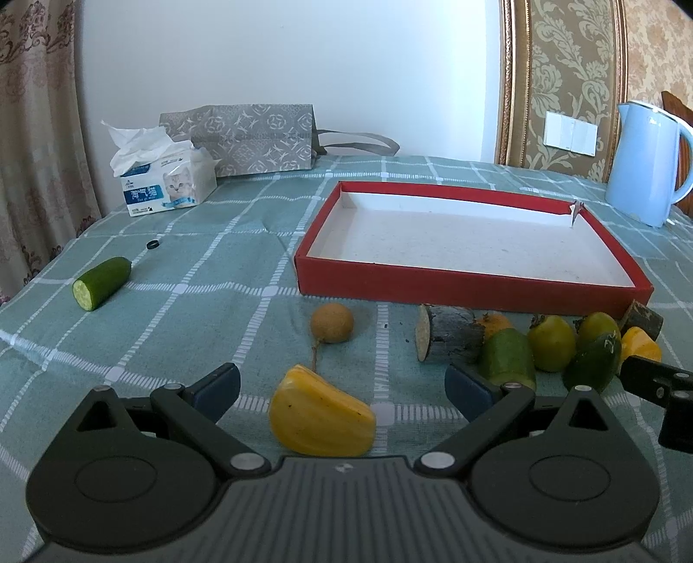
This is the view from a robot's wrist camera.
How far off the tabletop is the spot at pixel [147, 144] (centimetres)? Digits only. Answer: 10.6
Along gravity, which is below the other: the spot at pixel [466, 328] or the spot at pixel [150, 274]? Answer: spot at pixel [150, 274]
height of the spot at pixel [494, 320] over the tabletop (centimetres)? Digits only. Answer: 2.4
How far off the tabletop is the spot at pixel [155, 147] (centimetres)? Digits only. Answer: 9.8
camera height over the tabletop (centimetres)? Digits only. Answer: 15.2
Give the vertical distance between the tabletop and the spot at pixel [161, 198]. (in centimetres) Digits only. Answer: 2.1
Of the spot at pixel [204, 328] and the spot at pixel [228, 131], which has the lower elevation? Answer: spot at pixel [204, 328]
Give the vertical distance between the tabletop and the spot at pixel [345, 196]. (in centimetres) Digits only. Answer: 1.6
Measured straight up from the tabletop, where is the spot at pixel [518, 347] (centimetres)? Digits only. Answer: 2.9
